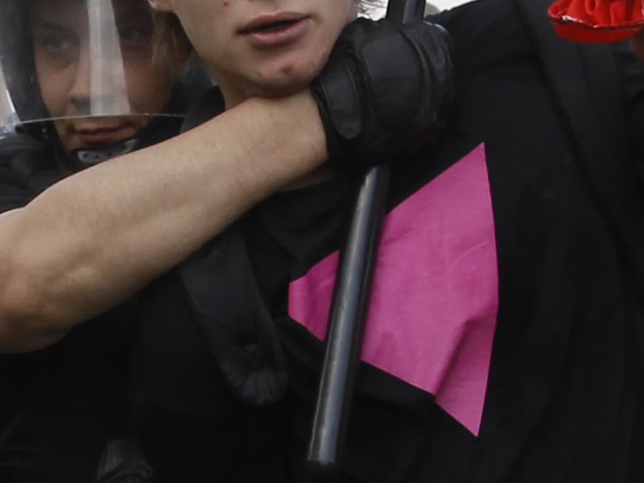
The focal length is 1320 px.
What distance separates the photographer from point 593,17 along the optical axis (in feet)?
4.26

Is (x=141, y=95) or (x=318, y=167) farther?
(x=141, y=95)

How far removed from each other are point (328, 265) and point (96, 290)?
267 mm

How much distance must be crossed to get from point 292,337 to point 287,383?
53 mm

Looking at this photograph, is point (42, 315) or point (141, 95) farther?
point (141, 95)

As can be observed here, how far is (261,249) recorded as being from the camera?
1.57 metres

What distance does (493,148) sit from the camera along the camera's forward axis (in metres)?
1.51

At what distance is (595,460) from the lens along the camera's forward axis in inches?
57.1

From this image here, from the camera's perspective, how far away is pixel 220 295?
1504 millimetres

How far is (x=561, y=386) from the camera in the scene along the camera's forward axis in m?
1.48

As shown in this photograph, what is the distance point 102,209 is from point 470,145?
0.43 meters

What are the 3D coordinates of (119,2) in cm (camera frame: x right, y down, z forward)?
(-31, -37, 202)

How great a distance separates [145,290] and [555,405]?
497mm

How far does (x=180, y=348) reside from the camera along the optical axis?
154cm

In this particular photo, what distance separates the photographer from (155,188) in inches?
58.8

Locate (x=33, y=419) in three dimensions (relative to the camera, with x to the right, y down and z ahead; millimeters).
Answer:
(-415, 255, 1922)

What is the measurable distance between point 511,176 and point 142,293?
46 centimetres

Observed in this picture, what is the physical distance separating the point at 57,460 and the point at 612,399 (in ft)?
2.78

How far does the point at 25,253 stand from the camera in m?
1.53

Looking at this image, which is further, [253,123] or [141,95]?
[141,95]

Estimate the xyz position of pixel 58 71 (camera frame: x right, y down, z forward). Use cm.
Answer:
(-41, -27, 206)
